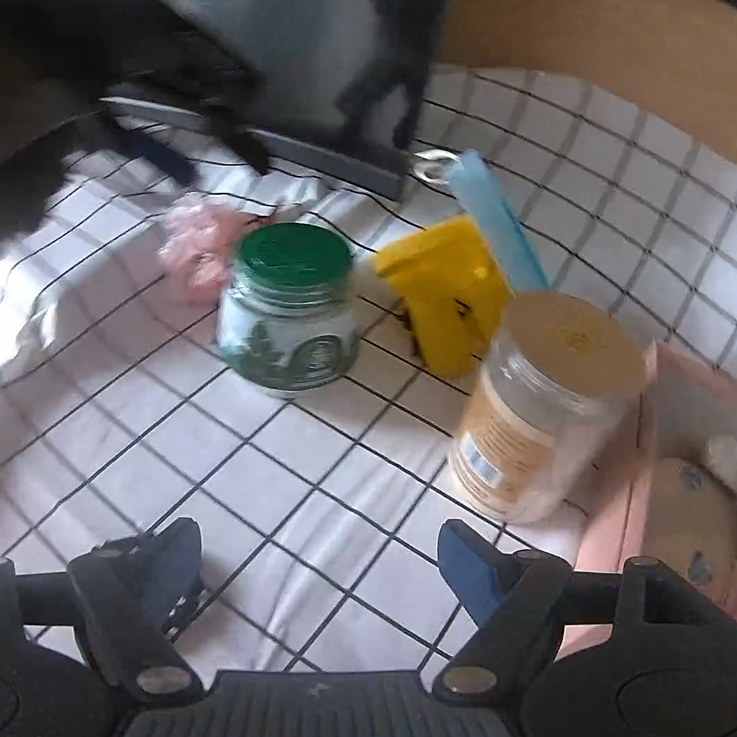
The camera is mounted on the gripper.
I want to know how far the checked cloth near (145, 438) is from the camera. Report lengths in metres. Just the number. 0.292
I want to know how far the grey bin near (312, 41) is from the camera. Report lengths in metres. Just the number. 0.265
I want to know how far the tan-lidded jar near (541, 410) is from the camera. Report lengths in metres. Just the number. 0.210
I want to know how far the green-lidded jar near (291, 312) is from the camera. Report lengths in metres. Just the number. 0.267
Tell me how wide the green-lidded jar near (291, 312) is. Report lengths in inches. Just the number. 2.9
